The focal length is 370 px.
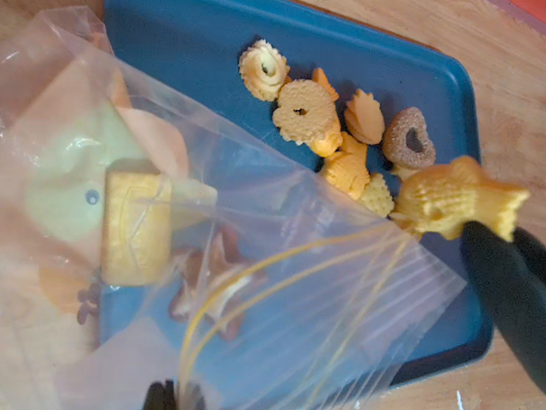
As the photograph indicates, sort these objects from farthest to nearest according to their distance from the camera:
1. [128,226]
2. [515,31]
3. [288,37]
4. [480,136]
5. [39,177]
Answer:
[515,31] > [480,136] > [288,37] > [128,226] > [39,177]

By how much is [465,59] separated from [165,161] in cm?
39.6

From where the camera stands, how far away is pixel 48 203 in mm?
167

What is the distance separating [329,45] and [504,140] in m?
0.284

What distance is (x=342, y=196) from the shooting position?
0.289m

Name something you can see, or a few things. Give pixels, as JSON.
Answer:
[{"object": "fish cookie", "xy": [449, 205]}]

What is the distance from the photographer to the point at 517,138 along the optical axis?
528mm

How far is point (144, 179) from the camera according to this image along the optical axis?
0.190 metres

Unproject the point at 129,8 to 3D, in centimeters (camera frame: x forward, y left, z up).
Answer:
(21.2, 8.8, 11.3)

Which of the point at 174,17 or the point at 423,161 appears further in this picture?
the point at 423,161

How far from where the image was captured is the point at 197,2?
244mm

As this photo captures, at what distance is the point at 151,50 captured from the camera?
0.718 feet

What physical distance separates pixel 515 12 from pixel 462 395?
475mm

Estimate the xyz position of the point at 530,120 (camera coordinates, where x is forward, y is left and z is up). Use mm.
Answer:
(556, -305, 100)

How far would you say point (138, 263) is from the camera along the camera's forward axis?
7.44 inches

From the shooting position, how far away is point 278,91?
0.893 ft

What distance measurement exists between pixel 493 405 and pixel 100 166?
44.2 centimetres

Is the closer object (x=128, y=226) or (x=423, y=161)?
(x=128, y=226)
